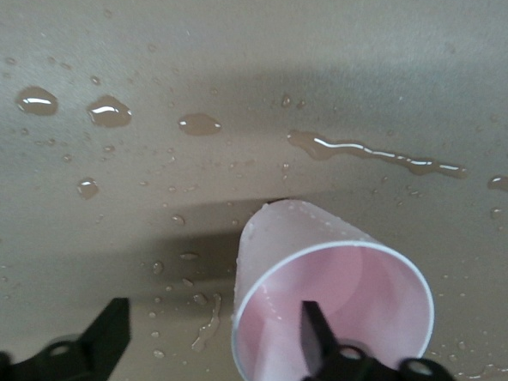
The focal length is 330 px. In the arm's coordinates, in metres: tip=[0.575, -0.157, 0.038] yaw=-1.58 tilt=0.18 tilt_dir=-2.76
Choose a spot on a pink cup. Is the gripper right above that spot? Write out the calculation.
Pink cup: at (300, 253)
Spot straight below the gripper: (214, 278)
Gap right in the image ≈ 0.031 m
Gap up in the image ≈ 0.054 m
Image right, in the arm's axes = (cos(yaw), sin(yaw)) = (cos(-1.58), sin(-1.58)) = (-0.009, -1.000)
Image up, in the arm's axes = (-sin(yaw), cos(yaw)) = (1.000, -0.009)
Move = gap right × image right + gap up × image up = 0.031 × (-0.009, -1.000) + 0.054 × (1.000, -0.009) = (0.054, -0.031) m
New position = tip + move = (0.575, -0.157) + (0.054, -0.031) = (0.629, -0.188) m
Distance to move = √(0.054² + (-0.031)²) = 0.062 m
Lined up (within 0.02 m)? 0.062 ≥ 0.02, so no
